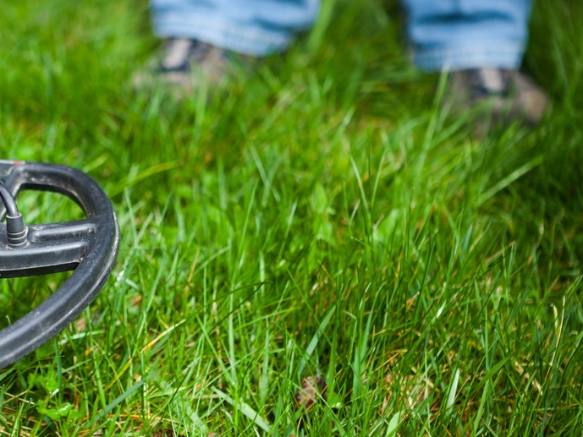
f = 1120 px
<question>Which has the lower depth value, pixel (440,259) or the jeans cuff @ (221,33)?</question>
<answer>Pixel (440,259)</answer>
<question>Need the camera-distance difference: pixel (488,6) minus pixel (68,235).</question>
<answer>Approx. 1.5 feet</answer>
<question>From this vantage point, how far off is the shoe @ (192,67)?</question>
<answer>Approx. 4.6 feet</answer>
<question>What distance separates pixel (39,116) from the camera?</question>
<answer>Approx. 4.5 feet</answer>
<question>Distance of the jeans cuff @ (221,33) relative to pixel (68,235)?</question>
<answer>Approx. 1.9 feet</answer>
